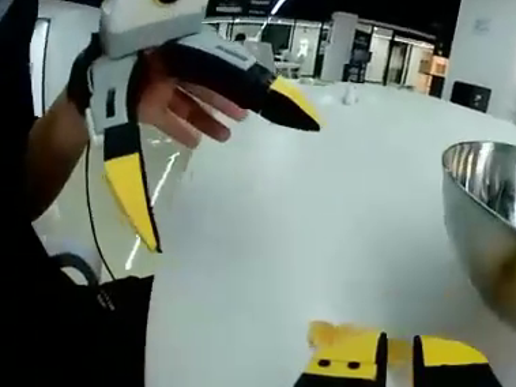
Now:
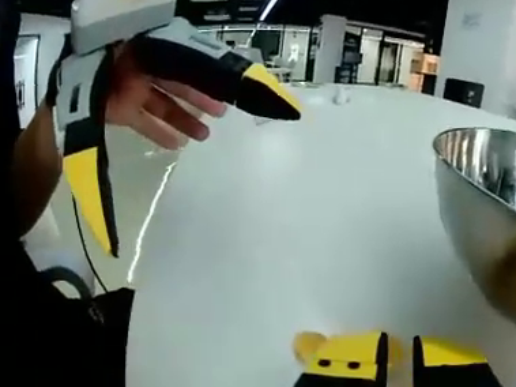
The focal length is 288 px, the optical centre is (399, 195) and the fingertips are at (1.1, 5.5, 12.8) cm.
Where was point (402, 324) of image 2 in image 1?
[403, 323]
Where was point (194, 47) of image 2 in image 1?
[221, 56]
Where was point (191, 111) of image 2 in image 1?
[210, 111]
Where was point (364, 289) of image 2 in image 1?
[370, 288]
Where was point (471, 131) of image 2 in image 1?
[477, 145]
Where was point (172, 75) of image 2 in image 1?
[199, 80]
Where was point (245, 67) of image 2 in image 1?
[271, 80]
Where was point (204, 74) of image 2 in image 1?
[231, 82]
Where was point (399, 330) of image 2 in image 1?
[400, 329]
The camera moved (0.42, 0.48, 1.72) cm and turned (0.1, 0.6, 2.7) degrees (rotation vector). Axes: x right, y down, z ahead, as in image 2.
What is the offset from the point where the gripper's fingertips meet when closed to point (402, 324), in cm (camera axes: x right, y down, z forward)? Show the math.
In image 1: (403, 323)
Lens distortion: small
Corrected for the turn = (403, 323) rotated by (-0.1, -0.6, -2.7) degrees = (406, 323)
Parallax in x = 406 − 402 = 4 px, too small to triangulate
Depth ≈ 14.8 cm
Right of the camera ≈ 0.1 cm
Down from the camera ≈ 7.1 cm
Offset = (right, down, depth) − fingertips = (0.1, 7.1, 14.8) − (1.1, 5.5, 12.8) = (-1.0, 1.6, 2.0) cm
Between the fingers? no
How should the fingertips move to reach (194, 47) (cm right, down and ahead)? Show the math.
In image 1: (221, 56)
Lens distortion: too large to triangulate
Depth ≈ 13.6 cm
Right of the camera ≈ -13.8 cm
Down from the camera ≈ -9.9 cm
Offset = (right, down, depth) − fingertips = (-13.8, -9.9, 13.6) − (1.1, 5.5, 12.8) = (-14.9, -15.4, 0.8) cm
Between the fingers? no
